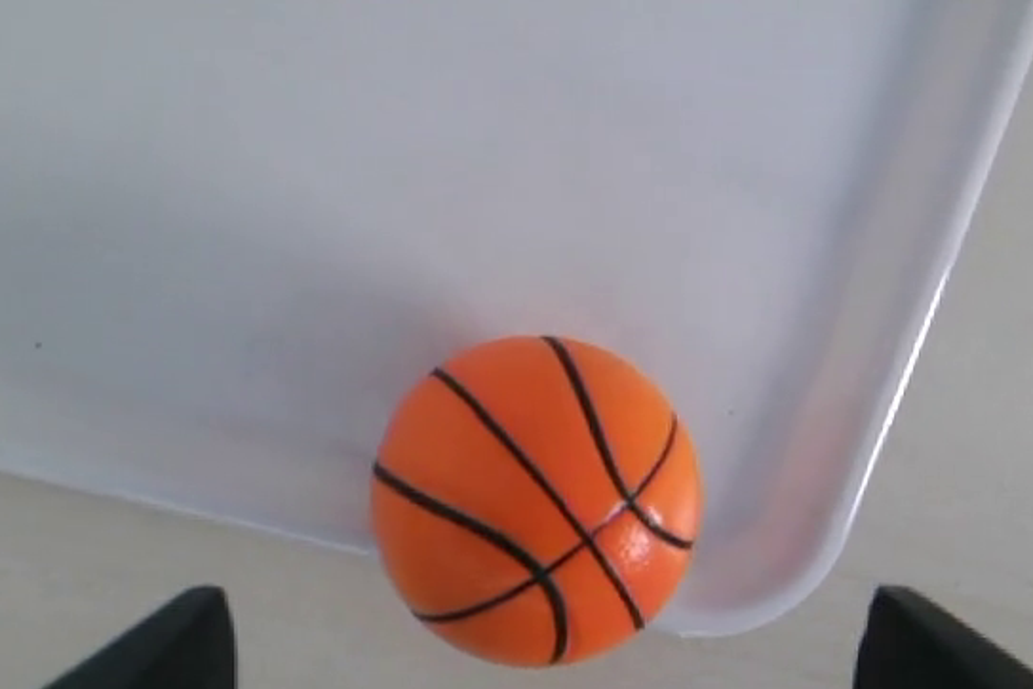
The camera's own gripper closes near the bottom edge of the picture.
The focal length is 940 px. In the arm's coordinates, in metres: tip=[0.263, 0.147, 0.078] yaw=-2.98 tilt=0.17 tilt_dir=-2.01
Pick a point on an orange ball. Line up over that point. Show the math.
Orange ball: at (535, 501)
Going straight down, the gripper lands at: (535, 579)
Error right in the picture ≈ 0.000 m
Error up in the picture ≈ 0.011 m
Picture right, in the arm's axes = (cos(yaw), sin(yaw)) = (cos(-2.98), sin(-2.98)) = (-0.987, -0.161)
Picture up, in the arm's axes = (-sin(yaw), cos(yaw)) = (0.161, -0.987)
Move = error right * picture right + error up * picture up = 0.000 * (-0.987, -0.161) + 0.011 * (0.161, -0.987) = (0.002, -0.011) m
New position = tip + move = (0.263, 0.147) + (0.002, -0.011) = (0.265, 0.136) m
Distance to move = sqrt(0.002^2 + (-0.011)^2) = 0.011 m
Lined up before moving (within 0.02 m)? 0.011 < 0.02, so yes
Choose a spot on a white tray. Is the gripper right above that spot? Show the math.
White tray: at (240, 208)
Going straight down, the gripper lands at: (535, 579)
Error right in the picture ≈ -0.054 m
Error up in the picture ≈ 0.053 m
Picture right, in the arm's axes = (cos(yaw), sin(yaw)) = (cos(-2.98), sin(-2.98)) = (-0.987, -0.161)
Picture up, in the arm's axes = (-sin(yaw), cos(yaw)) = (0.161, -0.987)
Move = error right * picture right + error up * picture up = -0.054 * (-0.987, -0.161) + 0.053 * (0.161, -0.987) = (0.062, -0.044) m
New position = tip + move = (0.263, 0.147) + (0.062, -0.044) = (0.325, 0.103) m
Distance to move = sqrt(0.062^2 + (-0.044)^2) = 0.076 m
Lined up (within 0.02 m)? 0.076 >= 0.02, so no
